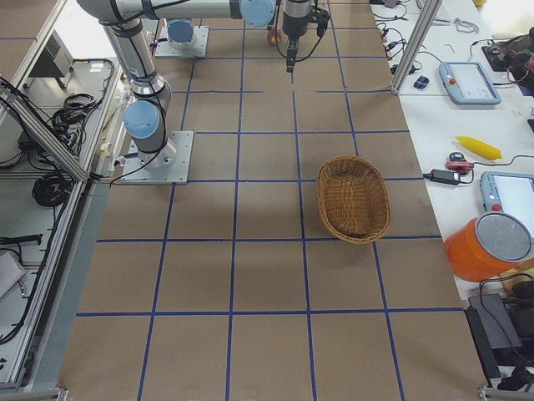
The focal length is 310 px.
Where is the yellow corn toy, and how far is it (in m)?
(476, 147), 1.308 m
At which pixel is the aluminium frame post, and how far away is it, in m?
(427, 19), 1.100 m
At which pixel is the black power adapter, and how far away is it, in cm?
(436, 174), 125.9 cm
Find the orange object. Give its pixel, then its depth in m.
(489, 246), 0.912 m
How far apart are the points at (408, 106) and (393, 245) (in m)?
0.78
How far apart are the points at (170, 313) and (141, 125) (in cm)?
61.4
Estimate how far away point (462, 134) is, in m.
1.38
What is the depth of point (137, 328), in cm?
92.8
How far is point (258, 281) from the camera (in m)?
0.99
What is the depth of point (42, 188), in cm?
190.9
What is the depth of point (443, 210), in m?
1.20
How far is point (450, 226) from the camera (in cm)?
116.5
